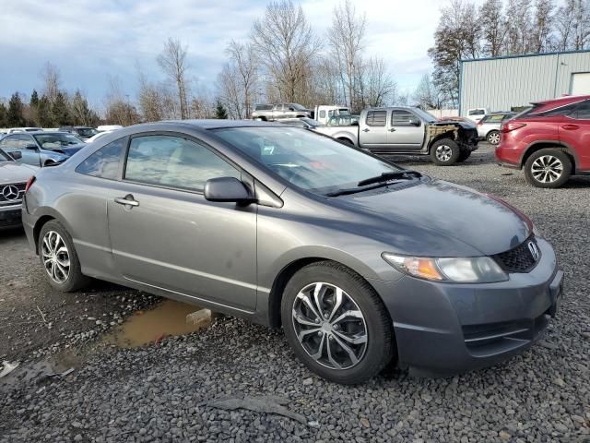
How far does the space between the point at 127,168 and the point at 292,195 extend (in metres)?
1.53

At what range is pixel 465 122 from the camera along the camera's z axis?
44.8ft

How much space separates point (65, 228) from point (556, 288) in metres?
3.63

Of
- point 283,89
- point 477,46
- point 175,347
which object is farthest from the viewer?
point 477,46

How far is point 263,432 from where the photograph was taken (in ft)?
7.20

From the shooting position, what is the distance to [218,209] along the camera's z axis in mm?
2834

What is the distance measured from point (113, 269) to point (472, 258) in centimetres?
260

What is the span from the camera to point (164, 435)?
7.18 ft

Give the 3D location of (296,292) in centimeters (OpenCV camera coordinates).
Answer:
(1, 41, 259)

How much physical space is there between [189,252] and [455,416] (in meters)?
1.84

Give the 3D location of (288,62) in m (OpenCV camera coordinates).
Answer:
(-0.62, -14.36, 40.41)

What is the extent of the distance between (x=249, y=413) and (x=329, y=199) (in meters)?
1.25

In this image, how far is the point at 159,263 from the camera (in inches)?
124

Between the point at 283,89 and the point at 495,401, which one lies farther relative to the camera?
the point at 283,89

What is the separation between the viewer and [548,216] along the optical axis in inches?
250

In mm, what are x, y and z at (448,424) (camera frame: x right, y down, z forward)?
(763, 1006, 2225)

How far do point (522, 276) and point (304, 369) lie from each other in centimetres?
134

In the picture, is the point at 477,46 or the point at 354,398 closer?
the point at 354,398

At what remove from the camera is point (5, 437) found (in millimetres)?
2209

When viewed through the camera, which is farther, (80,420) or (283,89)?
(283,89)

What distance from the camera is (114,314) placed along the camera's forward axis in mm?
3617

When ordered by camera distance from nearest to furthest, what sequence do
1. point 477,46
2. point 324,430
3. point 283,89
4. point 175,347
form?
point 324,430
point 175,347
point 283,89
point 477,46

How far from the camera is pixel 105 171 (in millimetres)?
3609
